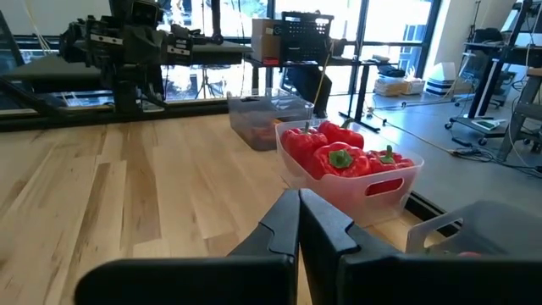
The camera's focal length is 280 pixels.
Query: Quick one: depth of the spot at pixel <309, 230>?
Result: It's 8.3 centimetres away.
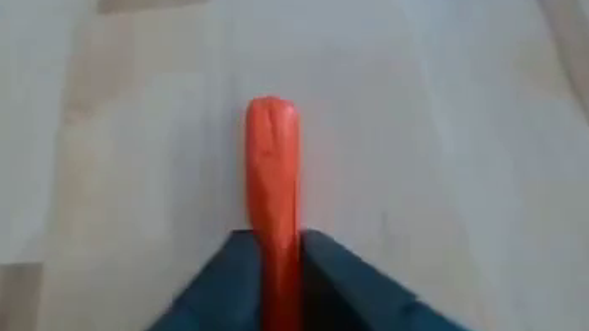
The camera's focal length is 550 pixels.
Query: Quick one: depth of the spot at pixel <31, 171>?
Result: It's 11.2 centimetres away.
